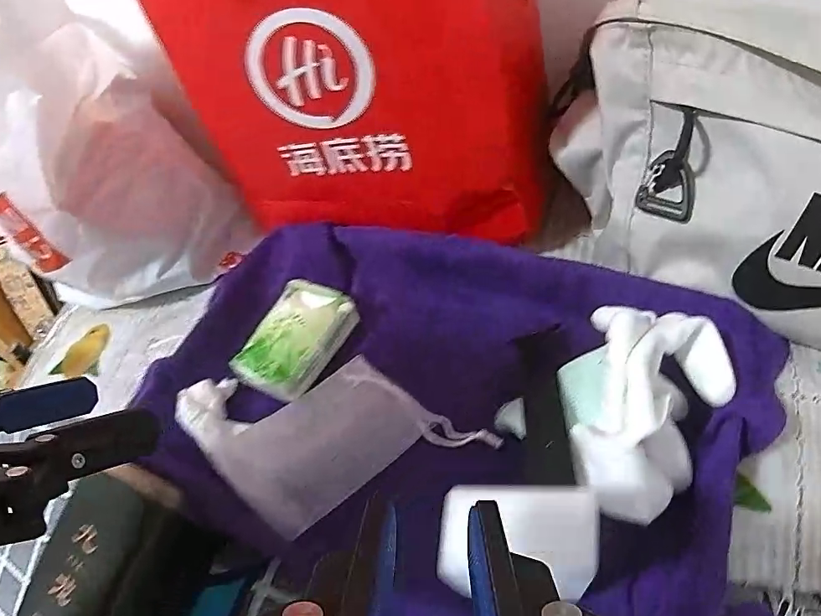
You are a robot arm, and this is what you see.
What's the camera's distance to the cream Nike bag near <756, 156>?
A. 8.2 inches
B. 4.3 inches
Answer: A
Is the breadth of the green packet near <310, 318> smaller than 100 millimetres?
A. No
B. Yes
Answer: B
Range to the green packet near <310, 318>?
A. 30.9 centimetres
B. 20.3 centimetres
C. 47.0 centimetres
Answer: A
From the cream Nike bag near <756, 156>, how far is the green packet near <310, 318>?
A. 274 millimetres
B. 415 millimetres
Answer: A
